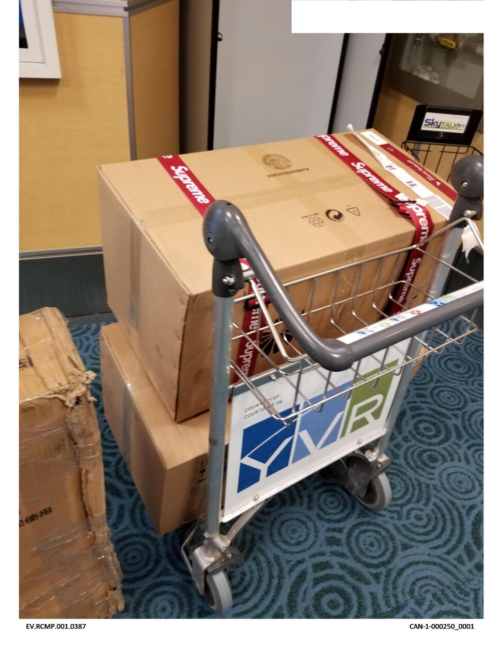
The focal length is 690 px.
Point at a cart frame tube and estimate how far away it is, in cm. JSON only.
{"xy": [218, 408], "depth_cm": 174.0}
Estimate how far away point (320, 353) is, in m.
1.408
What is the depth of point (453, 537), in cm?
253.0
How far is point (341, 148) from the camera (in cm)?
229.6
